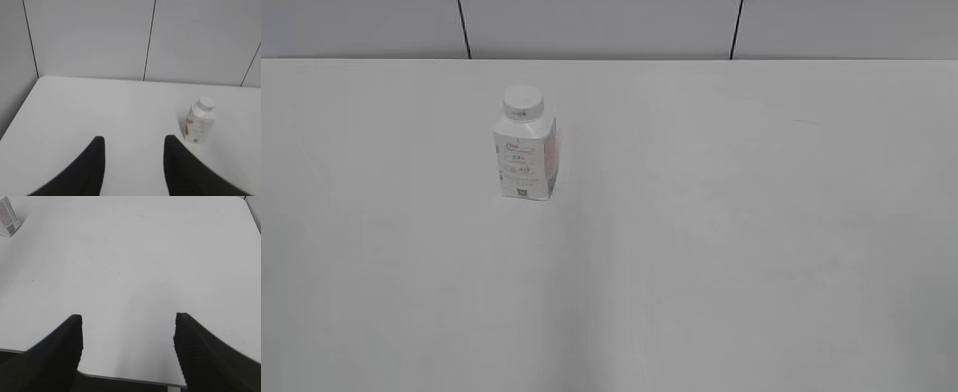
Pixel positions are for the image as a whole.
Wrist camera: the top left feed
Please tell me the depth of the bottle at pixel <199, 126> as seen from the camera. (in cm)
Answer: 45.5 centimeters
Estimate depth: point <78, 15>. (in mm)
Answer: 574 millimeters
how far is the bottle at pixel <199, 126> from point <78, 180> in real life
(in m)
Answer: 0.422 meters
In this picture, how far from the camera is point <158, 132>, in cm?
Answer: 49.8 centimeters
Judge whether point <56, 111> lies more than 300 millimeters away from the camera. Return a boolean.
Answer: true
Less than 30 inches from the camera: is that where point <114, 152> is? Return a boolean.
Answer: true
